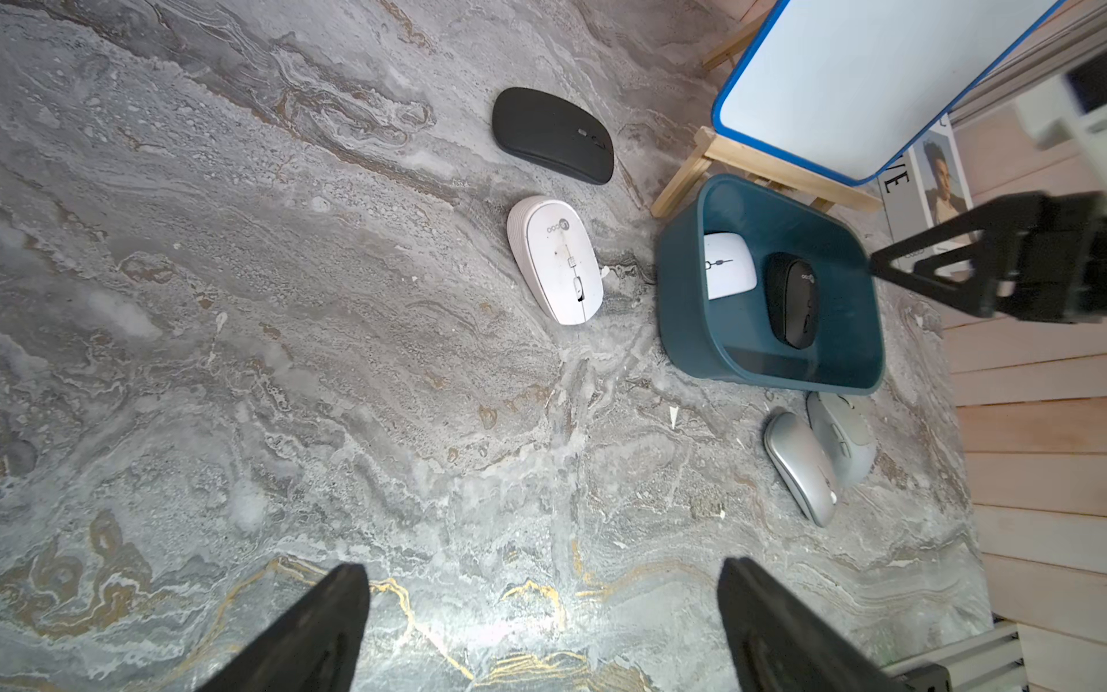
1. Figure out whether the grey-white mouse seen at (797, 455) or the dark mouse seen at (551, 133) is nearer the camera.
the dark mouse
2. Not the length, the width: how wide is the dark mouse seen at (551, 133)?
0.059 meters
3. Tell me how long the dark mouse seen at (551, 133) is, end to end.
0.105 meters
